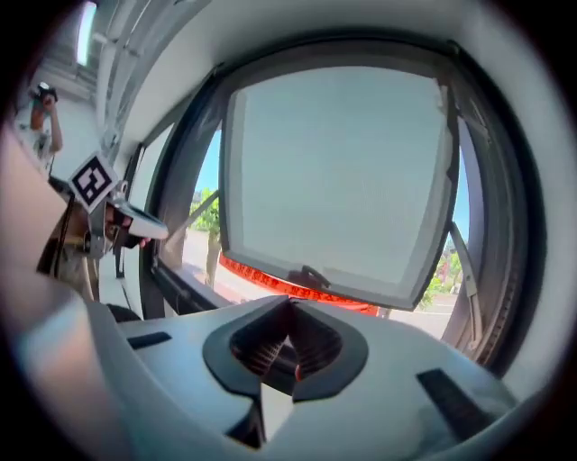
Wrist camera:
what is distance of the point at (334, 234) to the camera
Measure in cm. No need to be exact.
41
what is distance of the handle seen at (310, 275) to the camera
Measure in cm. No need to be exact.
45
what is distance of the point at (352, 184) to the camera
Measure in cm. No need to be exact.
36
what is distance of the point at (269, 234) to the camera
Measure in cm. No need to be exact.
51
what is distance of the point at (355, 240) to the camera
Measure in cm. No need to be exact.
39
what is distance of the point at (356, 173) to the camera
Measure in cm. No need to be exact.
35
